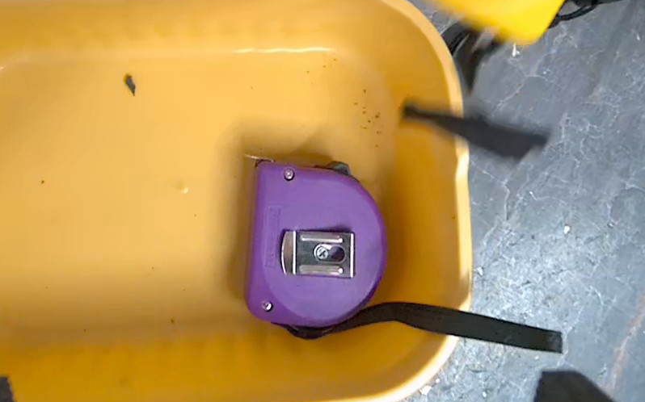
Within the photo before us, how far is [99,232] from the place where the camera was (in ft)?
0.868

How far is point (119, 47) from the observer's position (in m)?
0.257

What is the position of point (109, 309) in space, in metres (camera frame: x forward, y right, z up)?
(0.269, -0.106, -0.049)

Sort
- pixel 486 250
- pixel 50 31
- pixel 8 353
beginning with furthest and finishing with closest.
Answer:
pixel 486 250
pixel 8 353
pixel 50 31

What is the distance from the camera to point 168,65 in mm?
264

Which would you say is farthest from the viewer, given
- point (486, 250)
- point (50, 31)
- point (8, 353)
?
point (486, 250)

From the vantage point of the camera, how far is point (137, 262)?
0.885 ft

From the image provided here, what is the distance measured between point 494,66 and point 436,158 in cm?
8.1

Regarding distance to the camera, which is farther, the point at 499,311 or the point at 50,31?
the point at 499,311

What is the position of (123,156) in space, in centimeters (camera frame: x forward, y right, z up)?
(26.4, -10.1, 2.2)

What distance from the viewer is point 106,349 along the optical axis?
0.265 m

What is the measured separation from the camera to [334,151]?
28.4 centimetres

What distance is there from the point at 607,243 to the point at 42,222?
0.295 metres

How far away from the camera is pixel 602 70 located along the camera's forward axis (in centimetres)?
31.0

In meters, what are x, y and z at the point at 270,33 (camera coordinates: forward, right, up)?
(0.266, -0.027, 0.080)

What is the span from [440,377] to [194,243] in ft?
0.465

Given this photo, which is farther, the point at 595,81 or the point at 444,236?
the point at 595,81

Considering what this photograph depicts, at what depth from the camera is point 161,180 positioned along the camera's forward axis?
0.881ft

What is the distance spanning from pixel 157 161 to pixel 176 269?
0.169ft

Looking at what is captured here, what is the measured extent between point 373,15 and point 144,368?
0.182m

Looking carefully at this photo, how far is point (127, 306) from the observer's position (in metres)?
0.271

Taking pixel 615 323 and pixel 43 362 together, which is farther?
pixel 615 323

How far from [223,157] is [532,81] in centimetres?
17.1
